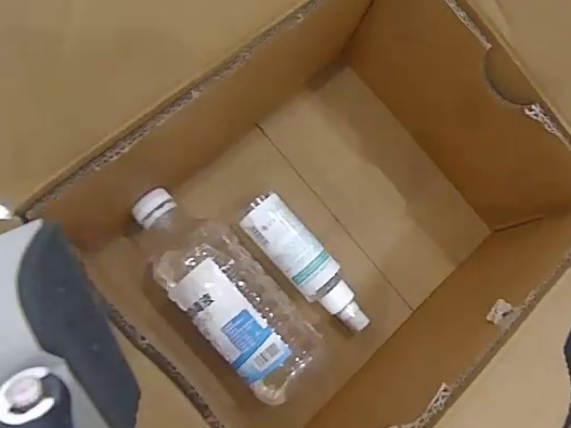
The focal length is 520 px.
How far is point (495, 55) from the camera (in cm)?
35.9
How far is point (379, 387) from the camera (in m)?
0.384
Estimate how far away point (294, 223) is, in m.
0.422
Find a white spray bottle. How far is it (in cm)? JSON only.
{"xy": [299, 259], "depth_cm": 41.9}
